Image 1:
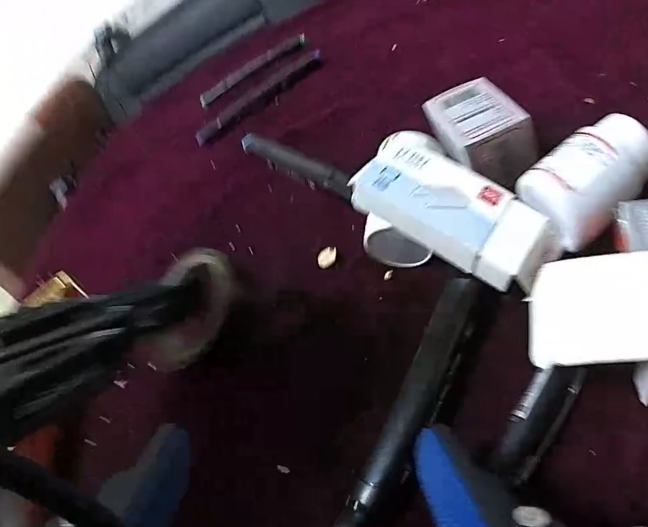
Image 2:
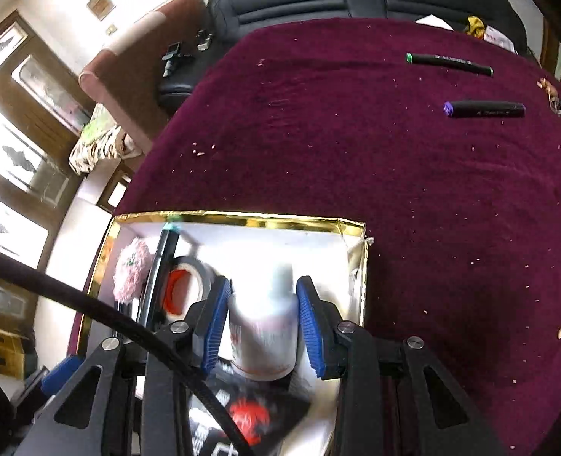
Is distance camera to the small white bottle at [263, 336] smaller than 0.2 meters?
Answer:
Yes
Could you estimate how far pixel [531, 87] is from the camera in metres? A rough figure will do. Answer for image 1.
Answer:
Pixel [531, 87] is at a depth of 0.22 meters.
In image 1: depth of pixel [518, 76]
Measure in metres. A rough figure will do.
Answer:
The depth of pixel [518, 76] is 0.24 meters.
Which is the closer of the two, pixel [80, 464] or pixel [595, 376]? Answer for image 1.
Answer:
Measured from the camera, the closer of pixel [80, 464] and pixel [595, 376] is pixel [595, 376].
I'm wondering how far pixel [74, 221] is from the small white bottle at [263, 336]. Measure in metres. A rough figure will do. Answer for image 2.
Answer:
The estimated distance from pixel [74, 221] to the small white bottle at [263, 336] is 2.66 meters.
